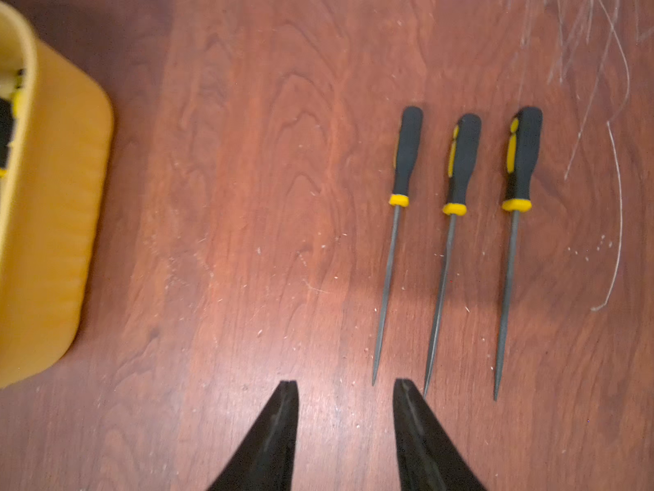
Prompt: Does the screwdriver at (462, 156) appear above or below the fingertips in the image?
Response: above

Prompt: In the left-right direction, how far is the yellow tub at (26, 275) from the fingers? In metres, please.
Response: left: 0.203 m

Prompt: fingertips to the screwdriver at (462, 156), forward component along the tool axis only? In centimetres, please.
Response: 11.9 cm

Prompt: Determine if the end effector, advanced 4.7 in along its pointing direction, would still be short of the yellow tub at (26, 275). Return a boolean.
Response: false

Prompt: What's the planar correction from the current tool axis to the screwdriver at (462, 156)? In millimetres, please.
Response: right: 72 mm / up: 55 mm

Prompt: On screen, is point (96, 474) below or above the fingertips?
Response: below

